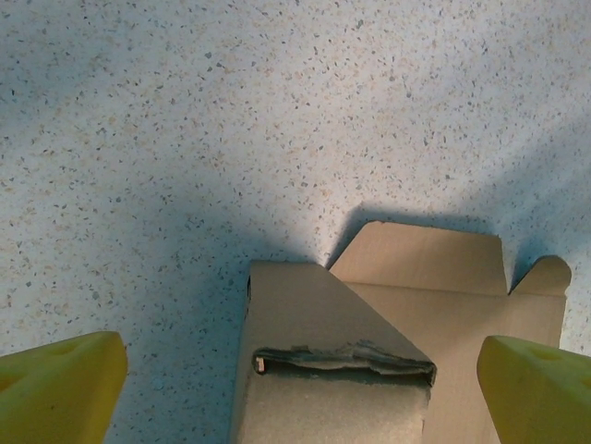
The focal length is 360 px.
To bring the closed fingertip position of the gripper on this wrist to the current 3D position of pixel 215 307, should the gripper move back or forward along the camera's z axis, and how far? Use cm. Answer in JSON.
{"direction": "forward", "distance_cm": 15.0}

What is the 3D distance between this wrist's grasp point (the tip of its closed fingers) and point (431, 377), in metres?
0.037

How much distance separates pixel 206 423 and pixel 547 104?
0.355 m

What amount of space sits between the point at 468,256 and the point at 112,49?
28.6cm

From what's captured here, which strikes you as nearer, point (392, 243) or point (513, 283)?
point (392, 243)

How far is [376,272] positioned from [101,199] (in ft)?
0.628

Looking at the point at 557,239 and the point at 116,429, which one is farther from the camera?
the point at 557,239

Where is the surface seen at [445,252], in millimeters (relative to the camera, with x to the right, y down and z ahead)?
(113, 23, 271)

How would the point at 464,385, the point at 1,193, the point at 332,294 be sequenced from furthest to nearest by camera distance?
the point at 464,385 > the point at 1,193 > the point at 332,294

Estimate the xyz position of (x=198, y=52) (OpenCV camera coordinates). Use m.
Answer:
(-0.063, -0.110, 0.233)

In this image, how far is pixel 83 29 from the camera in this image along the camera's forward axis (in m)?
0.219

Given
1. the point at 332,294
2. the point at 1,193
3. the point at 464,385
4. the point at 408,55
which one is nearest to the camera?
the point at 332,294

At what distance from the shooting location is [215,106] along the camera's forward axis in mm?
236

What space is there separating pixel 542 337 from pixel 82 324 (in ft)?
1.146

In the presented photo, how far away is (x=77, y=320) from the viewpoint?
226 millimetres

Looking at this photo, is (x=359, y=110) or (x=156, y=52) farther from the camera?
(x=359, y=110)

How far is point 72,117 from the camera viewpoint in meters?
0.220

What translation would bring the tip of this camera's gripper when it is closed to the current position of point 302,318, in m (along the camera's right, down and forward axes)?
(0.001, -0.001, 0.028)

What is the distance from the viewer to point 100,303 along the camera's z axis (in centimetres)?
22.9

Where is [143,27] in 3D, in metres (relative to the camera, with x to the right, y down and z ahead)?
(-0.096, -0.123, 0.225)

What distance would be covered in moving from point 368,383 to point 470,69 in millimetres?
263

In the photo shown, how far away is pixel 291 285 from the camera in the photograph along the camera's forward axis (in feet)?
0.572

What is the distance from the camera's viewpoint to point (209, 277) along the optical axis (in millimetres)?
241

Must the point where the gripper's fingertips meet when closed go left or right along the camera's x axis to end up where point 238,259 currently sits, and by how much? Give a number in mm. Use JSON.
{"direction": "left", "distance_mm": 40}

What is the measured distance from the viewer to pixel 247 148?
0.242m

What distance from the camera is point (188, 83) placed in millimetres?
232

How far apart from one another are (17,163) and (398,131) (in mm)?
250
